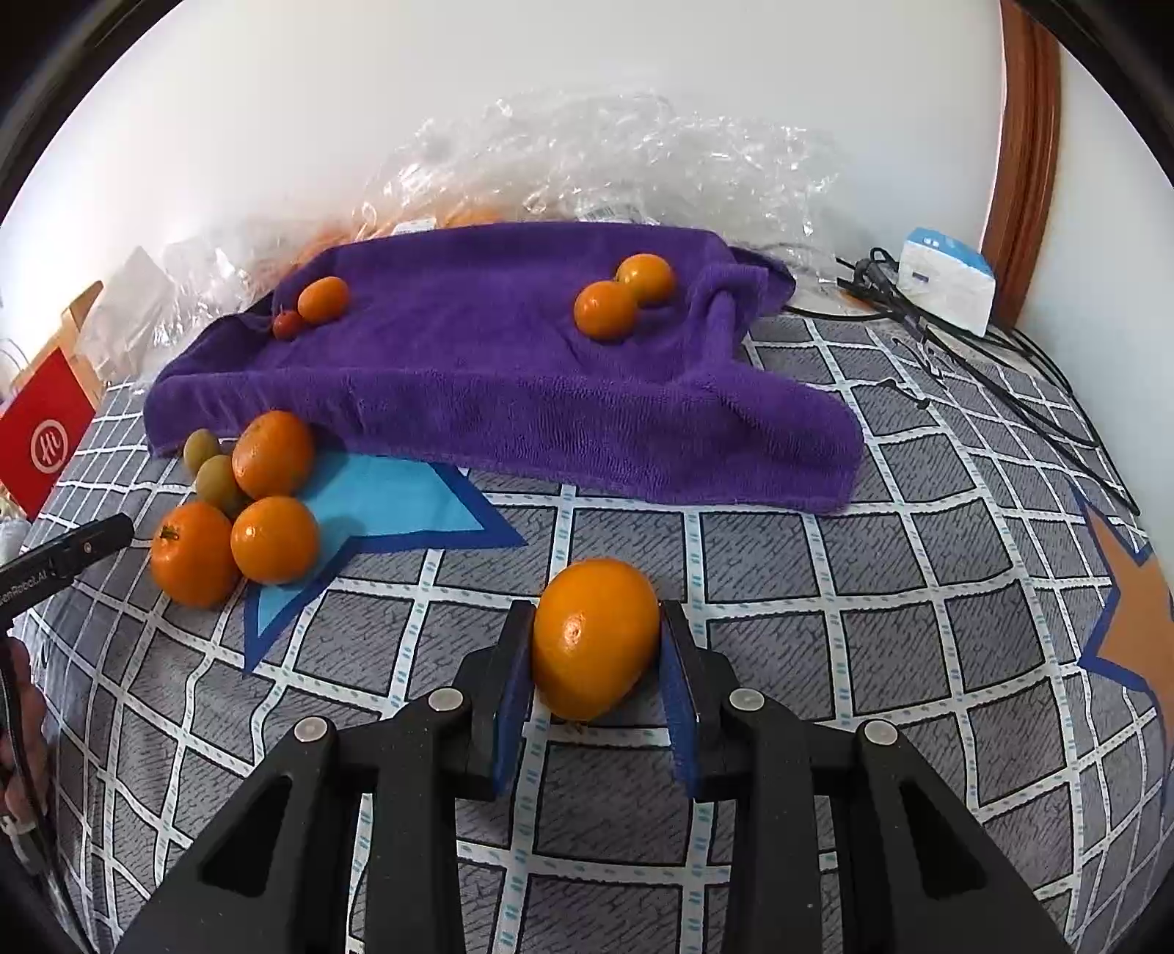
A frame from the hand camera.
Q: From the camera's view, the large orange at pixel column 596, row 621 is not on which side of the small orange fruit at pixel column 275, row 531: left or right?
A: left
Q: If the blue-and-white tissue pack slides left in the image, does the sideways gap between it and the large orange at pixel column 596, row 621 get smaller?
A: yes
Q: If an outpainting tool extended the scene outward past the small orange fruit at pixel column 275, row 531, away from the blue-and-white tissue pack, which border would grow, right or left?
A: left
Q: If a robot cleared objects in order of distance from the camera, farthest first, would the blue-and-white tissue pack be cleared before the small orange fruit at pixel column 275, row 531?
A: yes
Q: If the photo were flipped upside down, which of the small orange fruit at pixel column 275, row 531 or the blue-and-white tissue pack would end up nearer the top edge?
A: the small orange fruit
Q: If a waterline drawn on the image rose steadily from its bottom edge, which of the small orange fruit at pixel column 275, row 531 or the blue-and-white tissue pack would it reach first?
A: the small orange fruit
